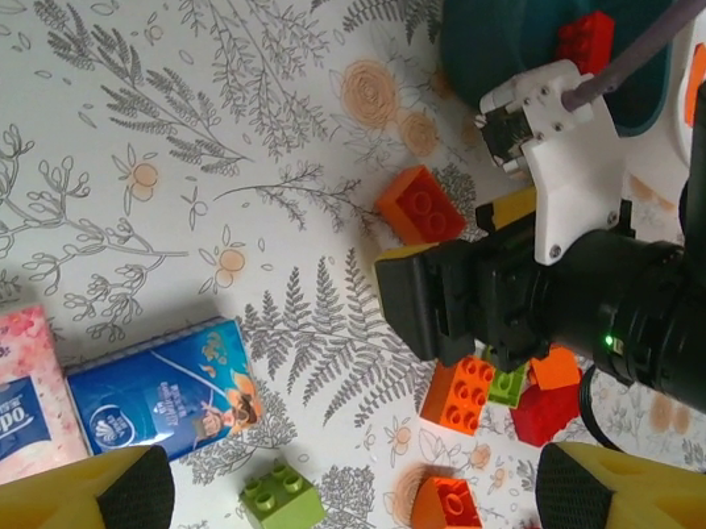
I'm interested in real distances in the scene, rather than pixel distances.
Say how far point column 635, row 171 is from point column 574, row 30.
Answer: 5.0 inches
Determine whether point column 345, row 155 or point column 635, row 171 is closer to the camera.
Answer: point column 345, row 155
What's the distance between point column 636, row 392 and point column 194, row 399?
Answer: 15.8 inches
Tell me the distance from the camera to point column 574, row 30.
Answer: 14.7 inches
